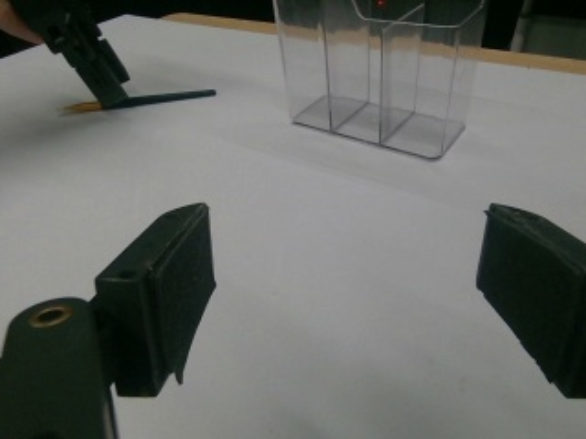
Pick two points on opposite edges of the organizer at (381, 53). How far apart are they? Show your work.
Real span ≈ 12.9 cm
Opposite edges: (286, 79), (471, 79)
Span in pixels = 471 − 286 = 185 px
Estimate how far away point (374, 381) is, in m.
0.16
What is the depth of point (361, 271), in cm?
20.3
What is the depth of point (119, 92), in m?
0.34
